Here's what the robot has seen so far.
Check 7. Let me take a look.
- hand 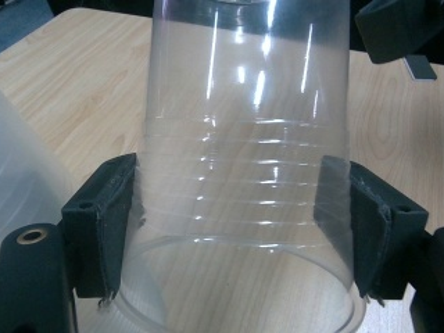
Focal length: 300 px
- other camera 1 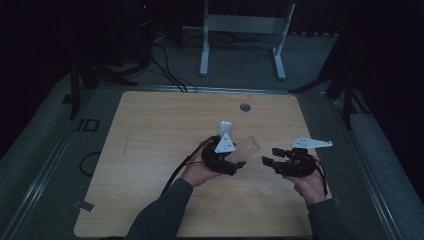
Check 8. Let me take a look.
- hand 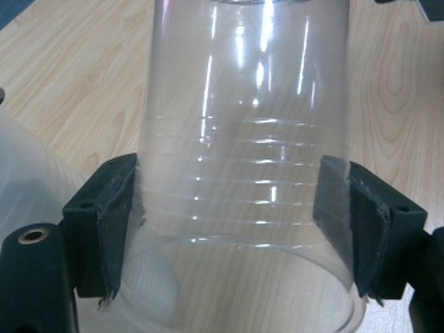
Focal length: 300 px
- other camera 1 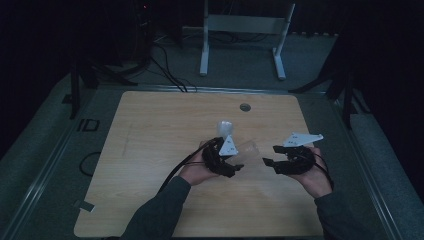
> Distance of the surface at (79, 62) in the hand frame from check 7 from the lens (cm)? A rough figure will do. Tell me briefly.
37 centimeters or so.
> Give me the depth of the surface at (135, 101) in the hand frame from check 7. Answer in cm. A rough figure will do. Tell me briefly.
I'd say 32 centimeters.
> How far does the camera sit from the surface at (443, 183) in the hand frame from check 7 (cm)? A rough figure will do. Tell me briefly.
25 centimeters, roughly.
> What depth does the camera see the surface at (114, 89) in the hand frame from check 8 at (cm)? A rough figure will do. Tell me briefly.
That's 30 centimeters.
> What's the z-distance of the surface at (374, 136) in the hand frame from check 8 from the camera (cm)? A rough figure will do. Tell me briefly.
About 24 centimeters from the camera.
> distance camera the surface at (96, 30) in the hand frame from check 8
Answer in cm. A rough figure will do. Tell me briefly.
Approximately 36 centimeters.
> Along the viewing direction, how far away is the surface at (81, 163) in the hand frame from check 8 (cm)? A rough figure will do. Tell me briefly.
25 centimeters.
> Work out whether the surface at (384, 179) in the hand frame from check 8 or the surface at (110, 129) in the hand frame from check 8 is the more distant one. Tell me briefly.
The surface at (110, 129) in the hand frame from check 8 is the farther one.
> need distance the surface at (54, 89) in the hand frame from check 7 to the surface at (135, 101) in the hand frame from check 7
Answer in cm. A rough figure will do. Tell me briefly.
roughly 10 centimeters
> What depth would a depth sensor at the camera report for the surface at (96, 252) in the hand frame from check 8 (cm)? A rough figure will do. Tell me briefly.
Its depth is about 7 centimeters.
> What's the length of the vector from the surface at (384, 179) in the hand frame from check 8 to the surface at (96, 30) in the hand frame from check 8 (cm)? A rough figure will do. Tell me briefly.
roughly 35 centimeters
